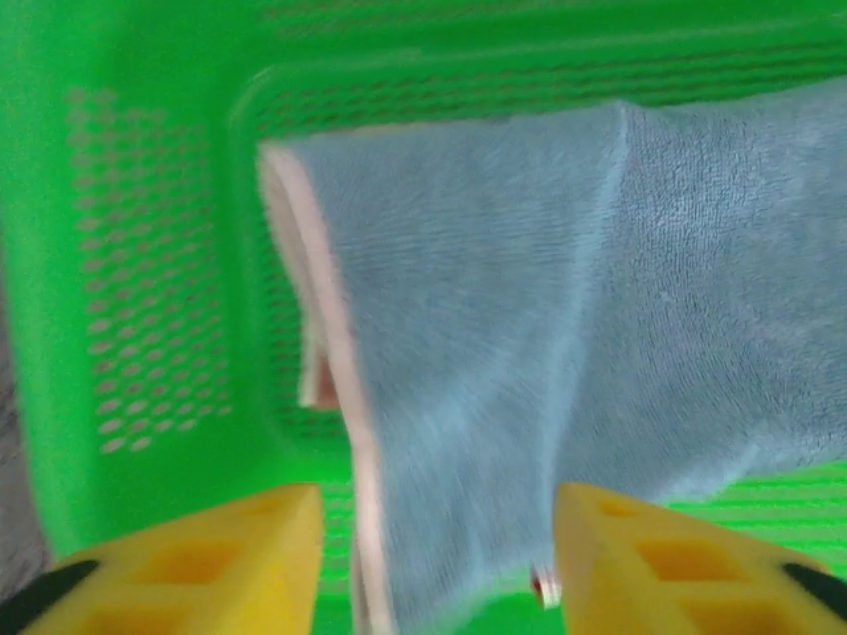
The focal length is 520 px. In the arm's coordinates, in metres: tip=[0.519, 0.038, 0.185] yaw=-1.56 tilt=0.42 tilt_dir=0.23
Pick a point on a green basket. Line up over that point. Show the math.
Green basket: pixel (156, 320)
Spot straight below the gripper: (464, 395)
Error right in the picture ~ -0.122 m
Error up in the picture ~ 0.030 m
Picture right, in the arm's axes = (cos(yaw), sin(yaw)) = (cos(-1.56), sin(-1.56)) = (0.011, -1.000)
Picture up, in the arm's axes = (-sin(yaw), cos(yaw)) = (1.000, 0.011)
Move = error right * picture right + error up * picture up = -0.122 * (0.011, -1.000) + 0.030 * (1.000, 0.011) = (0.029, 0.122) m
New position = tip + move = (0.519, 0.038) + (0.029, 0.122) = (0.548, 0.160) m
Length of the move = sqrt(0.029**2 + 0.122**2) = 0.125 m
Lined up before moving (within 0.02 m)? 0.125 >= 0.02, so no
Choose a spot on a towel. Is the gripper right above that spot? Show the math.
Towel: pixel (596, 294)
Spot straight below the gripper: (464, 395)
Error right in the picture ~ 0.048 m
Error up in the picture ~ 0.039 m
Picture right, in the arm's axes = (cos(yaw), sin(yaw)) = (cos(-1.56), sin(-1.56)) = (0.011, -1.000)
Picture up, in the arm's axes = (-sin(yaw), cos(yaw)) = (1.000, 0.011)
Move = error right * picture right + error up * picture up = 0.048 * (0.011, -1.000) + 0.039 * (1.000, 0.011) = (0.040, -0.048) m
New position = tip + move = (0.519, 0.038) + (0.040, -0.048) = (0.559, -0.010) m
Length of the move = sqrt(0.040**2 + (-0.048)**2) = 0.062 m
Lined up (within 0.02 m)? 0.062 >= 0.02, so no
